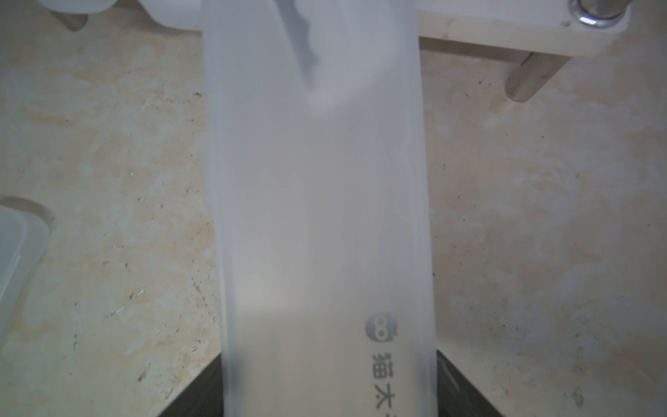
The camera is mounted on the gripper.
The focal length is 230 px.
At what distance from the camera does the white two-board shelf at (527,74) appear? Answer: Measured from the camera, the white two-board shelf at (527,74) is 0.182 m away.
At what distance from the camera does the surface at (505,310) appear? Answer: Measured from the camera, the surface at (505,310) is 0.172 m away.
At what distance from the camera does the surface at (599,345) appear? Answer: Measured from the camera, the surface at (599,345) is 0.164 m away.
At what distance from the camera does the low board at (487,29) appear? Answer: Measured from the camera, the low board at (487,29) is 0.147 m away.
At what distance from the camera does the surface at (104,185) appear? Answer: Measured from the camera, the surface at (104,185) is 0.216 m away.
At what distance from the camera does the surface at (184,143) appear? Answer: Measured from the camera, the surface at (184,143) is 0.217 m away.
